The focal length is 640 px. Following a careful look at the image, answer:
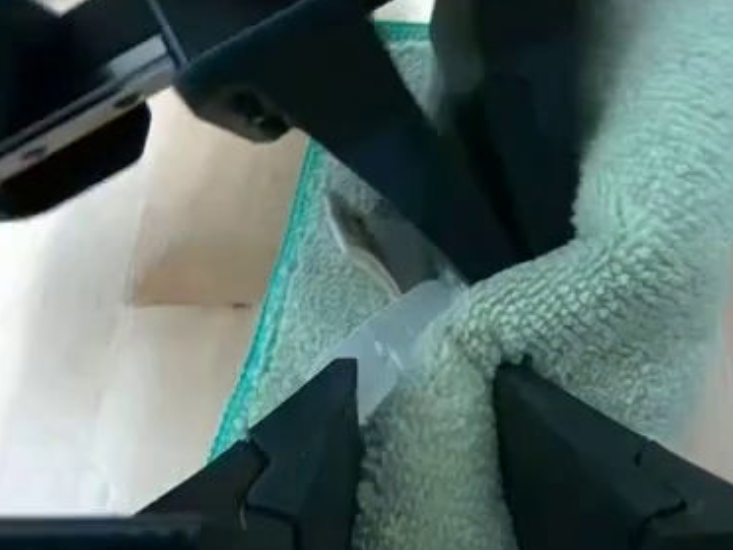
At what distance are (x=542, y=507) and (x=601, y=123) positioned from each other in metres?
0.074

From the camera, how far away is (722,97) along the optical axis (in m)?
0.114

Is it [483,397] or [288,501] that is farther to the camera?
[483,397]

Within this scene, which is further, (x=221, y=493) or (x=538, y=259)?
(x=538, y=259)

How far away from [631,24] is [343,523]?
107 millimetres

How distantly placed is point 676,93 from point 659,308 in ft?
0.130

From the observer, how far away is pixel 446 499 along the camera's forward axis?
9.8 centimetres

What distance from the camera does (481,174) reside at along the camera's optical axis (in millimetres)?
127

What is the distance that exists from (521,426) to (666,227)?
1.76 inches

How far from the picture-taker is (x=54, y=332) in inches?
5.62

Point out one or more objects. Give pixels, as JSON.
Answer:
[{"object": "small white tag", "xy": [389, 334]}]

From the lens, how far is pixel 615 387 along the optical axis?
0.110m

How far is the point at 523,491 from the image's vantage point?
8.7 centimetres

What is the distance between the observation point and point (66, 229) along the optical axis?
0.154 meters

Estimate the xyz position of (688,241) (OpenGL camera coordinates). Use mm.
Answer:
(54, 6, -106)

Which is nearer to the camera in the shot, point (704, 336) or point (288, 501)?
point (288, 501)

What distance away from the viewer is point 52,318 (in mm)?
144

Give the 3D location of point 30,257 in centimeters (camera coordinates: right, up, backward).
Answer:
(-8.0, 0.4, -15.2)
